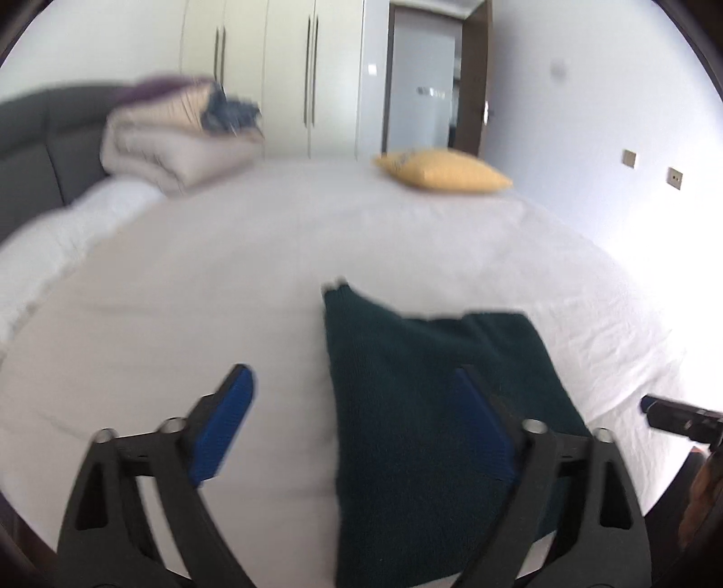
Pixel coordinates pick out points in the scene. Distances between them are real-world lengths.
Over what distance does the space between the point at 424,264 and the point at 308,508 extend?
39.2 cm

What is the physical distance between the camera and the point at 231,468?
0.623 ft

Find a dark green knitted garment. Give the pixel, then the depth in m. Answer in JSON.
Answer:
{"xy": [420, 407], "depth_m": 0.220}

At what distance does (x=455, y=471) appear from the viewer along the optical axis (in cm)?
17.2

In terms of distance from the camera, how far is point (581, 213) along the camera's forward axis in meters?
1.381

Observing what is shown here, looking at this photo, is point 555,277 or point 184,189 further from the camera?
point 184,189

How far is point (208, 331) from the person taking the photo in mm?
318

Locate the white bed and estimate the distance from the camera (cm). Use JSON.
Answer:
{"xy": [204, 281], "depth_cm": 40.2}

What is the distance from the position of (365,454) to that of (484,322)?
0.703ft

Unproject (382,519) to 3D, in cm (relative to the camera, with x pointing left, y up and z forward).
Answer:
(-2.1, -15.4, 14.7)

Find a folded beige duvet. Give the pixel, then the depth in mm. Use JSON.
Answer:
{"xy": [181, 149], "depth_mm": 739}

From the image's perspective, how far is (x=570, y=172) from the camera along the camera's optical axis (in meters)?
1.385

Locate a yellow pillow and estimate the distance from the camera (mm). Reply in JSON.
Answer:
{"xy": [445, 171], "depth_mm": 810}

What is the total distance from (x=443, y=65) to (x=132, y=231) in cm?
431.7

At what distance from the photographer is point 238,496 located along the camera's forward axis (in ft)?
0.559

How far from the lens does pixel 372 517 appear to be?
14.9 cm

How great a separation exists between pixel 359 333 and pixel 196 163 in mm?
913

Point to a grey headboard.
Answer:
(32, 149)

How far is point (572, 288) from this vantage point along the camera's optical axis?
414 mm

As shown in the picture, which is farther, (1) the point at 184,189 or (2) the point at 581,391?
(1) the point at 184,189

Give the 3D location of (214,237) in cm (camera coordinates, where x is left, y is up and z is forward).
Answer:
(28.9, 12.3, 53.1)
